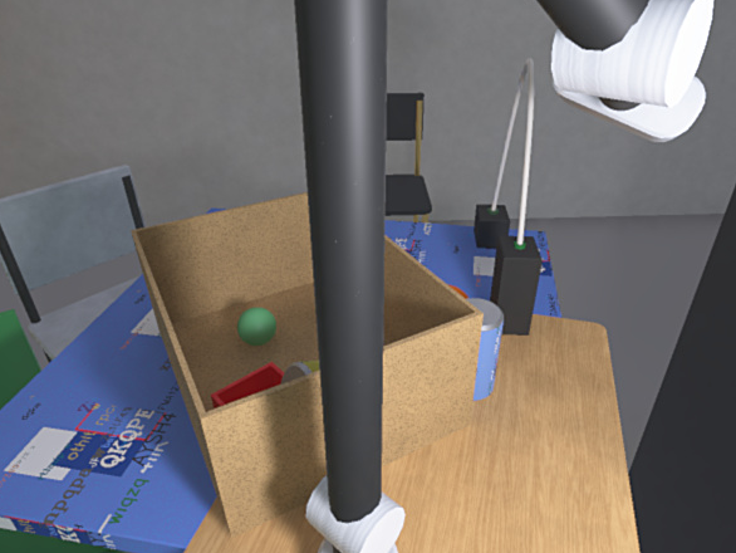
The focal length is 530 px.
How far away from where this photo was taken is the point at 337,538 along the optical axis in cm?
42.7

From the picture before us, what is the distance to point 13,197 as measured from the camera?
1486 mm

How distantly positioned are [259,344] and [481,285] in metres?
0.393

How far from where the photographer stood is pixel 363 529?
1.361 ft

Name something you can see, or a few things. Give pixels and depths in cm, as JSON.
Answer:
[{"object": "ball", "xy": [256, 326], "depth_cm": 75.6}]

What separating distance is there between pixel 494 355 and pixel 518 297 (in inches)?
5.61

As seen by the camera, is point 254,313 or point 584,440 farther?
point 254,313

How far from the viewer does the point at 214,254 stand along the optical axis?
819 millimetres

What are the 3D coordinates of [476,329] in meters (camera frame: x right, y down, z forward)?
(0.117, 0.058, 0.574)

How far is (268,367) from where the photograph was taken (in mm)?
689

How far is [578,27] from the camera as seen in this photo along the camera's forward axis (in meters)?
0.270

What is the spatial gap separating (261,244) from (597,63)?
0.642 meters

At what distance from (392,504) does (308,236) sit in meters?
0.531

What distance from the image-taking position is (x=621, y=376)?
2.052m

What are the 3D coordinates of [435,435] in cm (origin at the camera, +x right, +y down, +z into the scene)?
(8.0, 18.8, 63.0)

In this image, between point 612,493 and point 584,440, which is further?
point 584,440

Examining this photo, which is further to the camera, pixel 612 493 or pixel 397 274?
pixel 397 274

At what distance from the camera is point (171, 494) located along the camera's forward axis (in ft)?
1.910
